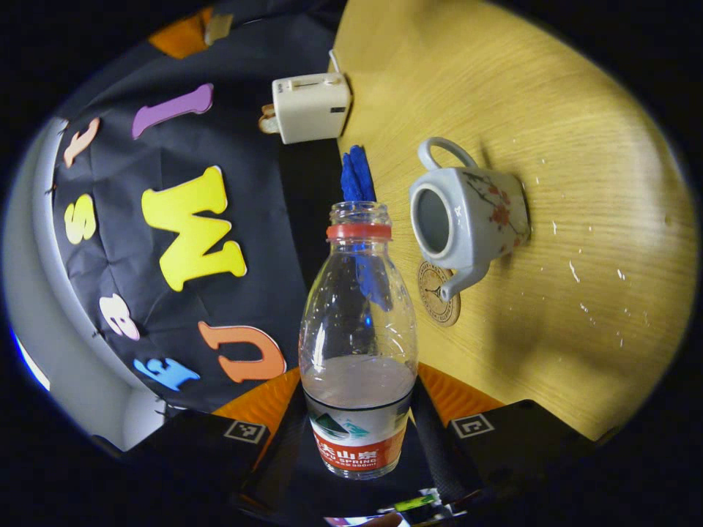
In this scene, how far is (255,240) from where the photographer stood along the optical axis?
607mm

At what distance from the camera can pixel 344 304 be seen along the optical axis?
0.093 m

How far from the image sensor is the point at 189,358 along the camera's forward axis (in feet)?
2.112

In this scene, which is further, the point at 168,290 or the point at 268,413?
the point at 168,290

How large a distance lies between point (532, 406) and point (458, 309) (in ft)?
0.553

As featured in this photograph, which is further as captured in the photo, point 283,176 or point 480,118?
point 283,176

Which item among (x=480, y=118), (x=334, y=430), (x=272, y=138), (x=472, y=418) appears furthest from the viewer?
(x=272, y=138)

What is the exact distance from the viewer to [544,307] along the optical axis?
11.1 centimetres

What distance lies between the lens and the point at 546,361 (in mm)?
107

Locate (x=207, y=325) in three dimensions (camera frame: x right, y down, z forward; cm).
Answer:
(-46.9, 22.3, 63.2)

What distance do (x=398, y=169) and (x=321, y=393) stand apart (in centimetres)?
29.1

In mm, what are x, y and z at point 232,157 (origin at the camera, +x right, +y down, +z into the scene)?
(-364, -367, 579)

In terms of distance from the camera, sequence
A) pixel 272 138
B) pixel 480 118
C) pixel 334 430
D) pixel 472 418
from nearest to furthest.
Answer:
1. pixel 472 418
2. pixel 334 430
3. pixel 480 118
4. pixel 272 138

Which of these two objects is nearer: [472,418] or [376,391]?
[472,418]

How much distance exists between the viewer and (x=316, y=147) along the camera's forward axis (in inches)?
23.49

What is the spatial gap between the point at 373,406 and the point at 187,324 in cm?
79.4

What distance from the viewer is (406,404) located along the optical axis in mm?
93

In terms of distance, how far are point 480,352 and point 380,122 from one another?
35.8 cm

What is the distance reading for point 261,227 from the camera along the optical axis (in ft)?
1.985

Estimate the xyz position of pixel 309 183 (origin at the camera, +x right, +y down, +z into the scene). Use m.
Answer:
(-0.117, -0.251, 0.603)

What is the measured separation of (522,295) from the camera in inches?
5.15

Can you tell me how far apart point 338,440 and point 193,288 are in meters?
0.713

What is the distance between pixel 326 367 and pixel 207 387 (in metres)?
0.953
